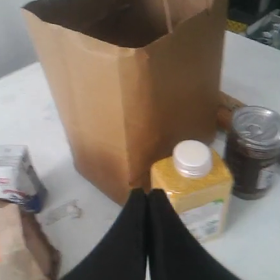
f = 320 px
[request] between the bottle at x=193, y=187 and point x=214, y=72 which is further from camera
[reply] Point x=214, y=72.
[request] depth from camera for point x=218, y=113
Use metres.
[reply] 0.576 metres.
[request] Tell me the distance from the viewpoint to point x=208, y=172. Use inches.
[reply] 13.5 inches.
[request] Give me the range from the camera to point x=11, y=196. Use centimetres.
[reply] 44.0 centimetres.
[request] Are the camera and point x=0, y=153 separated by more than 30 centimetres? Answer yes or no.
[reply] Yes.
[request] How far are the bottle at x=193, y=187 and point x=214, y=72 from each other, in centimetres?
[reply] 18.5 centimetres.
